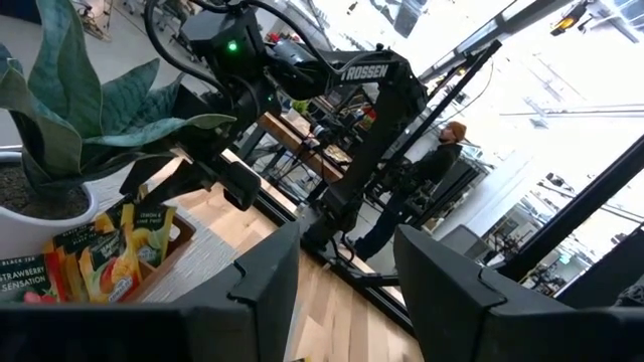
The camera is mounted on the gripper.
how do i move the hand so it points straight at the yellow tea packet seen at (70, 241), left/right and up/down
Just 22.9 cm left and 8.6 cm down.
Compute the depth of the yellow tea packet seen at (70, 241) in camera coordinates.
About 27.8 cm.
